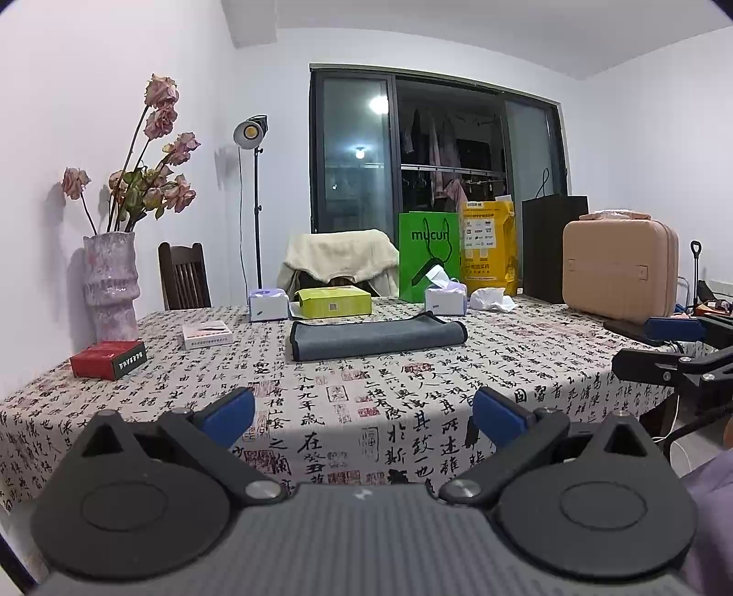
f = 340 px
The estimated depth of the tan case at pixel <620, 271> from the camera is 23.8 in.
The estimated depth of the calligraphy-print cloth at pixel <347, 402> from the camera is 14.9 in.
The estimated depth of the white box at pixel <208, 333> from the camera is 24.4 in.
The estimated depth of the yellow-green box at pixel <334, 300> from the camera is 32.9 in.
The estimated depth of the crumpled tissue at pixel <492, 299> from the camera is 33.3 in.
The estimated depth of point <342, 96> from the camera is 90.4 in.
